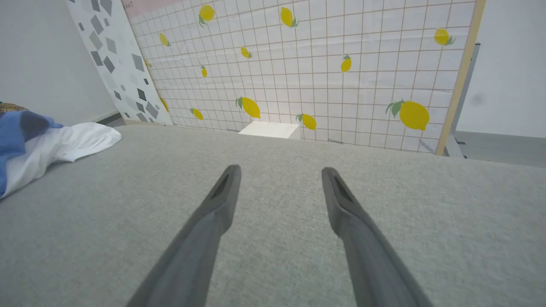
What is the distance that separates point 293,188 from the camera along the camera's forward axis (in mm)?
188

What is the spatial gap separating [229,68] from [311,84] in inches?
13.58

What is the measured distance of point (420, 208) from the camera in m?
0.151

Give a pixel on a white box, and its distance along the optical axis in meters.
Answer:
(268, 128), 0.843 meters

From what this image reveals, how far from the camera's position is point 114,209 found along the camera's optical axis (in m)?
0.194

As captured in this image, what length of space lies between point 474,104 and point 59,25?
2.378 metres

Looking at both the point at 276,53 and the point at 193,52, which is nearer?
the point at 276,53

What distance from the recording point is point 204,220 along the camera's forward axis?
2.98 inches

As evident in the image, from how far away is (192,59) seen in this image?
35.90 inches

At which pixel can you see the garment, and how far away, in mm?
[55, 142], 289 mm

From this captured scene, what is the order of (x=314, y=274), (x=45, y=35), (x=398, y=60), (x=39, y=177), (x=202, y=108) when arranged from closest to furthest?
(x=314, y=274) < (x=39, y=177) < (x=398, y=60) < (x=202, y=108) < (x=45, y=35)

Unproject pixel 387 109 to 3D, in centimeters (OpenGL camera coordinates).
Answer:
(35.9, 13.1, -65.3)

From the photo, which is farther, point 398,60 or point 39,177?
point 398,60

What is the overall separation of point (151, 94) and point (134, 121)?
1.270ft

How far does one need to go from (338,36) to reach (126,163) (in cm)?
62.3

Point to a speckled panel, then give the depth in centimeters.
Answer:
[115,56], 112.9 centimeters

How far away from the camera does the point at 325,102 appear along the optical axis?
73.8 centimetres

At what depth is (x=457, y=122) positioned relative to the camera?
727 mm

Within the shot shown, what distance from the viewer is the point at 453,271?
10.9 centimetres

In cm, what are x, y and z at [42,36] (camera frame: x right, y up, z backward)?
(-153.8, 77.3, -131.8)
